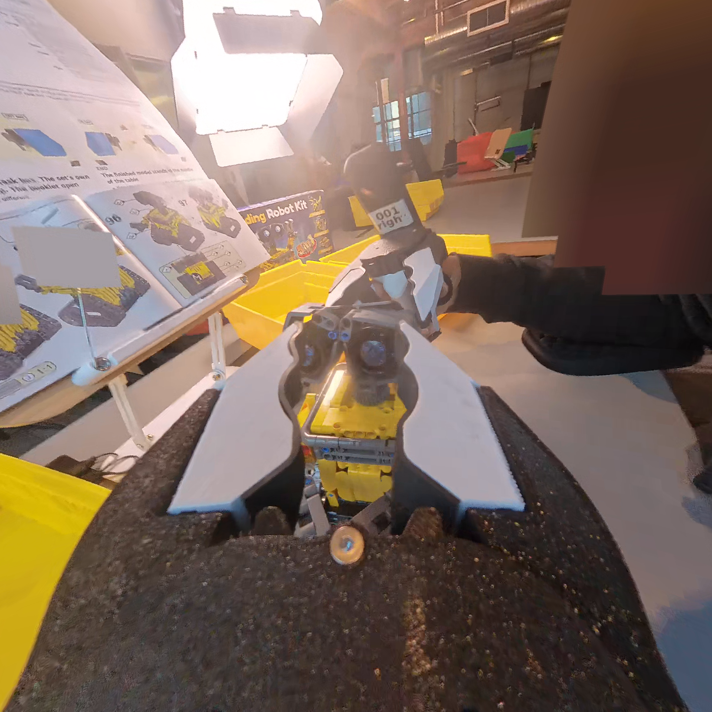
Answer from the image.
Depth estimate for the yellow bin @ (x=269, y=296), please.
650 millimeters
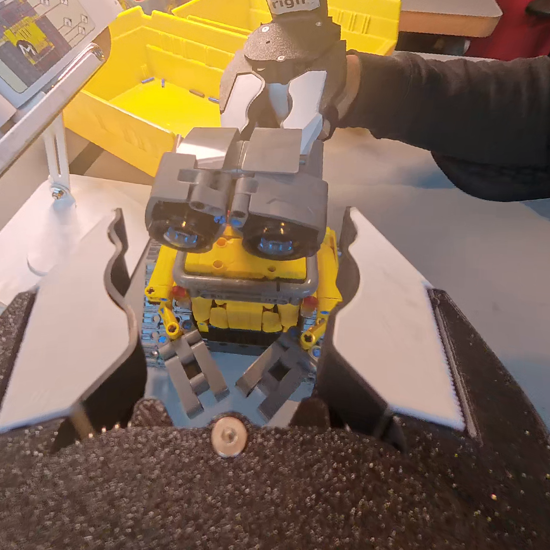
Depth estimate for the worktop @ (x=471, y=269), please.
338 millimeters
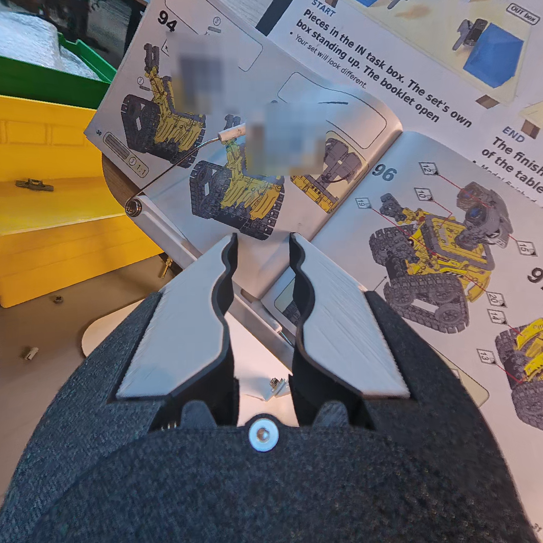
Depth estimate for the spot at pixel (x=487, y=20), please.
138 millimeters
